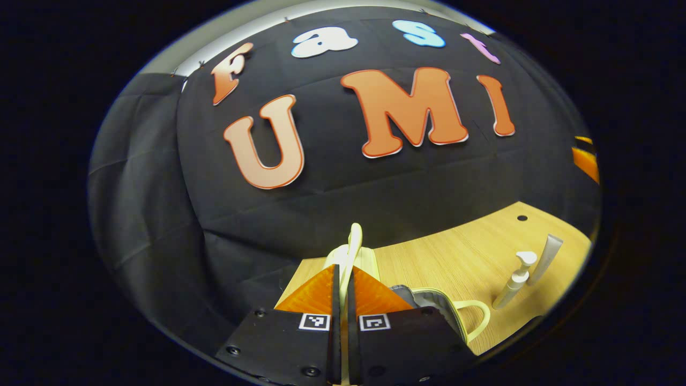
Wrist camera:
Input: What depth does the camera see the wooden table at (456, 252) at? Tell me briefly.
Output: The wooden table at (456, 252) sits about 502 millimetres away.
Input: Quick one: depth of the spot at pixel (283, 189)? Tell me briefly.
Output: Estimated at 607 millimetres.
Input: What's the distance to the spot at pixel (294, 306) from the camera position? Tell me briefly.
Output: 75 millimetres, roughly.
